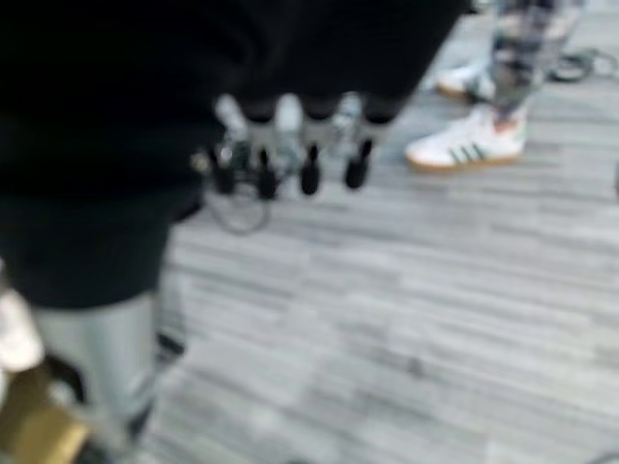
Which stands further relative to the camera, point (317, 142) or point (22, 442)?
point (22, 442)

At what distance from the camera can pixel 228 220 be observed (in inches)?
34.49

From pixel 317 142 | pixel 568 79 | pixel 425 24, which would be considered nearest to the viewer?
pixel 425 24

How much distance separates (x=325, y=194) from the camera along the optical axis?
0.876m

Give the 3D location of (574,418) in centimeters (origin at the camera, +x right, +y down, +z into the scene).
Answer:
(43.3, 26.5, 47.0)

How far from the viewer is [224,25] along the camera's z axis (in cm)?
6.5

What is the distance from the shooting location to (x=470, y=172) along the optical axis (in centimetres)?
83.4

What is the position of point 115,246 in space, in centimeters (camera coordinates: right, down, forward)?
(-4.7, 0.0, 8.1)

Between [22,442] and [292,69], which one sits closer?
[292,69]

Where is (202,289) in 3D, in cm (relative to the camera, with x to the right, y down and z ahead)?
(-22.4, 10.3, 74.5)

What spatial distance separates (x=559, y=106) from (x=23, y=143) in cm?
130.5

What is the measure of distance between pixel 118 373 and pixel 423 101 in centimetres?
124.2

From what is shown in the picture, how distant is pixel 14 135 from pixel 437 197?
33.39 inches

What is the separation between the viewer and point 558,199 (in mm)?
729

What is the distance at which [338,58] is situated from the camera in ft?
0.322

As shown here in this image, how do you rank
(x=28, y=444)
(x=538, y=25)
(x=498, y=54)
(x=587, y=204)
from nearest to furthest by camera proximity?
(x=28, y=444) < (x=538, y=25) < (x=498, y=54) < (x=587, y=204)

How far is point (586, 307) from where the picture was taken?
1.858 ft

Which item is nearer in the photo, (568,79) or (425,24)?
(425,24)

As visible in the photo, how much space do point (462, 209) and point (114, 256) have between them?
0.823m

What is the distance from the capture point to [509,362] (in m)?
0.535

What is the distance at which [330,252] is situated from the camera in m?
0.745

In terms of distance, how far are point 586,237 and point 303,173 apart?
777 mm

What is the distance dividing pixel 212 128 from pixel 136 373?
89mm
